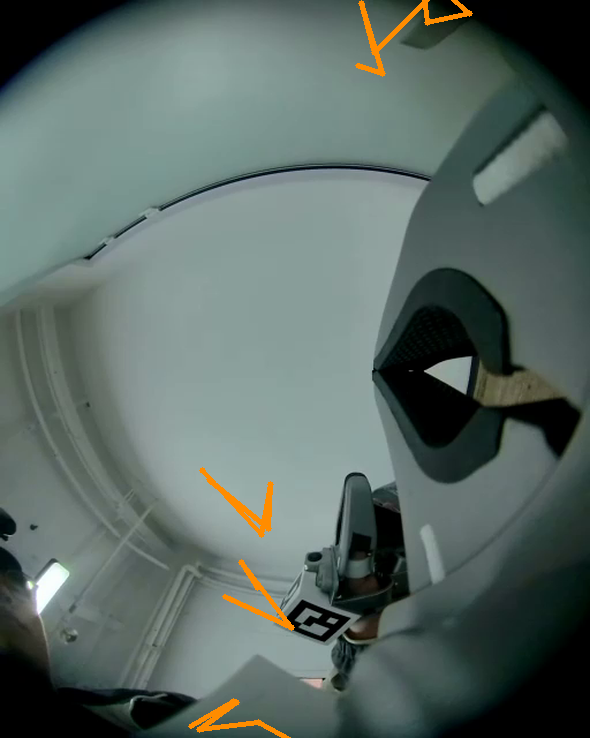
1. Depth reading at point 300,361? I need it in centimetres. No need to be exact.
82
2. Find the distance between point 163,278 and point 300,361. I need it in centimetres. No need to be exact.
88
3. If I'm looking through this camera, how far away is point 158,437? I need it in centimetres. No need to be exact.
104
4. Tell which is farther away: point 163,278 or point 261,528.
point 261,528
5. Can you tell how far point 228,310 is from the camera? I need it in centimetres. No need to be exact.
78
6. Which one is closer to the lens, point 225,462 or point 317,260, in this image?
point 317,260
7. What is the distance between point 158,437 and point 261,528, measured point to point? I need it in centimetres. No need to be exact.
115
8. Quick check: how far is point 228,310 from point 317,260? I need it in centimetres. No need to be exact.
47
